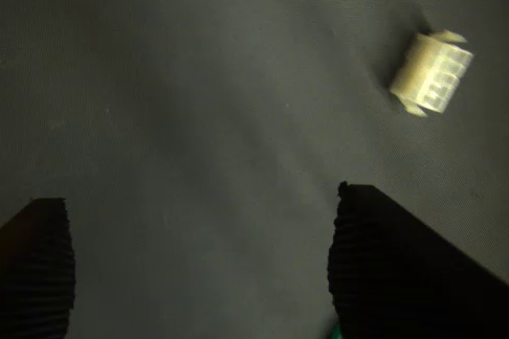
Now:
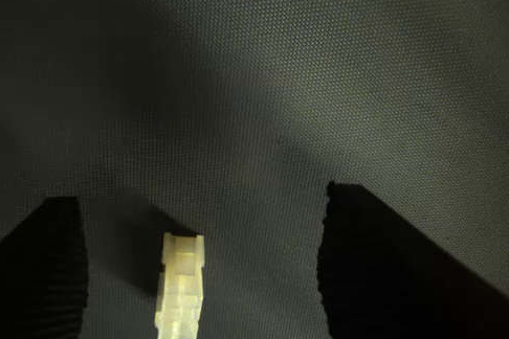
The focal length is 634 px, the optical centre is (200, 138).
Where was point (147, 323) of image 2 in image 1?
[381, 94]
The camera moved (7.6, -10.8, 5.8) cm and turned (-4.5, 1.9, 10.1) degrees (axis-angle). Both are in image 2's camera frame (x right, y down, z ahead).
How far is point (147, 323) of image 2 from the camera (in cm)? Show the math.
Match in image 1: (381, 94)
Lens distortion: small
Corrected for the turn = (381, 94) rotated by (4.5, -1.9, -10.1) degrees = (345, 15)
Shift in y = 15 - 323 = -308 px
Pixels from centre = 15 - 138 = -123 px
Depth = (focal length * move down - pixels from centre * move ahead) / shift = (634 * (-10.8) - (-123) * 5.8) / (-308) = (-6847.2 - (-713.4)) / (-308) = -6133.8 / (-308) = 19.9 cm
